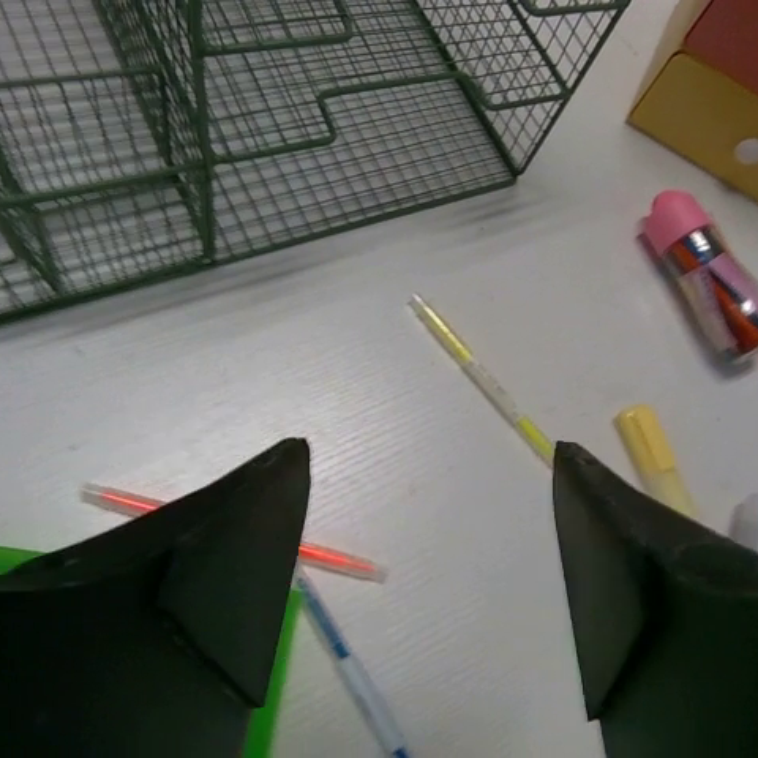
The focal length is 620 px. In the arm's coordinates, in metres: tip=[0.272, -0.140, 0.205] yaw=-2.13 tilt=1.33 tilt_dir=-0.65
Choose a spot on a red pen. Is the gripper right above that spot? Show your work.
Red pen: pixel (341, 561)
Where the gripper would land: (324, 565)
Gap right in the picture ≈ 0.009 m
Gap up in the picture ≈ 0.003 m
Picture right, in the arm's axes = (cos(yaw), sin(yaw)) = (cos(-2.13), sin(-2.13)) = (-0.531, -0.848)
Picture up, in the arm's axes = (-sin(yaw), cos(yaw)) = (0.848, -0.531)
Move = gap right * picture right + gap up * picture up = 0.009 * (-0.531, -0.848) + 0.003 * (0.848, -0.531) = (-0.002, -0.009) m
New position = tip + move = (0.272, -0.140) + (-0.002, -0.009) = (0.270, -0.149) m
Length of the move = sqrt((-0.002)^2 + (-0.009)^2) = 0.009 m
Lined up (within 0.02 m)? 0.009 < 0.02, so yes
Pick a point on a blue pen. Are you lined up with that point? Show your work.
Blue pen: pixel (345, 671)
Where the gripper would land: (324, 565)
Gap right in the picture ≈ 0.015 m
Gap up in the picture ≈ -0.050 m
Picture right, in the arm's axes = (cos(yaw), sin(yaw)) = (cos(-2.13), sin(-2.13)) = (-0.531, -0.848)
Picture up, in the arm's axes = (-sin(yaw), cos(yaw)) = (0.848, -0.531)
Move = gap right * picture right + gap up * picture up = 0.015 * (-0.531, -0.848) + (-0.050) * (0.848, -0.531) = (-0.050, 0.014) m
New position = tip + move = (0.272, -0.140) + (-0.050, 0.014) = (0.222, -0.126) m
Length of the move = sqrt((-0.050)^2 + 0.014^2) = 0.052 m
Lined up (within 0.02 m)? 0.052 >= 0.02, so no
